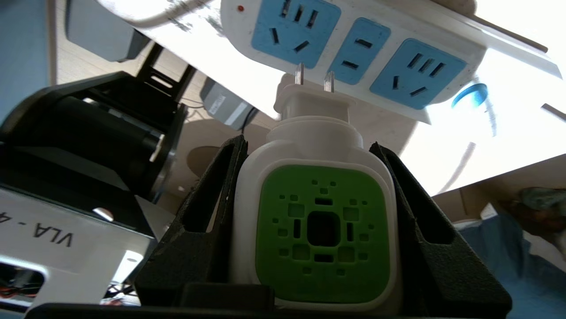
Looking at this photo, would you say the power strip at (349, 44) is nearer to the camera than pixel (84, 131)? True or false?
True.

